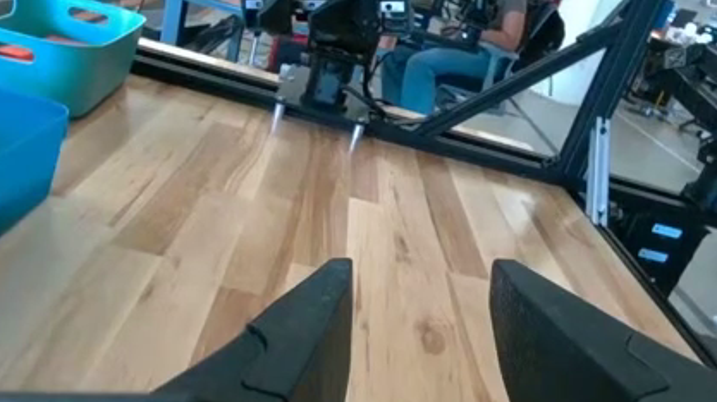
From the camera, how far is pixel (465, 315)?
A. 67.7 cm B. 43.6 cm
B
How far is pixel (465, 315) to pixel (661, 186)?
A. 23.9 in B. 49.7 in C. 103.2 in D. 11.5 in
A
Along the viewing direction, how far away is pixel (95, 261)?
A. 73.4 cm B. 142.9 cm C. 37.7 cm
C
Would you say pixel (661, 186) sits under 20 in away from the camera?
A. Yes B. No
B
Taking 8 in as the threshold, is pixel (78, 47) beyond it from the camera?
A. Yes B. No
A
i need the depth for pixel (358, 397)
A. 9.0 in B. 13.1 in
B
